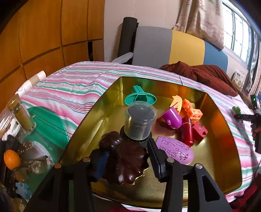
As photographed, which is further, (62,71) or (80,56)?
(80,56)

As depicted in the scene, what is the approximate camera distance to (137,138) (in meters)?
0.145

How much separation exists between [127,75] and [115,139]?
35.0cm

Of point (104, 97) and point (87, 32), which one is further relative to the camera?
point (87, 32)

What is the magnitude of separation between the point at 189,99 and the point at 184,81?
0.179m

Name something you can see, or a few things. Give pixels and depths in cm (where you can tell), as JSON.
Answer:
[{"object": "green plate", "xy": [49, 124], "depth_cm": 18.9}, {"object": "green dish", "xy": [140, 97], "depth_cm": 23.0}, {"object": "gold tin box", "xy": [228, 135]}, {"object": "clear cylinder case", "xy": [139, 120]}, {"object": "dark brown scalloped dish", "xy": [128, 161], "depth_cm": 9.2}, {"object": "spice jar", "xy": [23, 114]}]

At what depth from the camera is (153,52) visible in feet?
2.789

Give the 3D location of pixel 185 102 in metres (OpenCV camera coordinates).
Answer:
(0.153, -0.031, 0.234)

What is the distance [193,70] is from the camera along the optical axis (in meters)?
0.454

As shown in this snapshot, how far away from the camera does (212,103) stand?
198mm

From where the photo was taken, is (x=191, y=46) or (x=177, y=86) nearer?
(x=177, y=86)

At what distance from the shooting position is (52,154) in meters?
0.140

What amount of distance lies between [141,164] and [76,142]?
0.317 feet

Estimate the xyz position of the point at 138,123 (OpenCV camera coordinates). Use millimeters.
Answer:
(14, 12, 128)

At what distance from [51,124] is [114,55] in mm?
1352

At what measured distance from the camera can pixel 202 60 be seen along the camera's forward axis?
0.708 meters

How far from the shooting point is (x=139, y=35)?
31.49 inches

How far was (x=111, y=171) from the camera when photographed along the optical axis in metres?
0.088
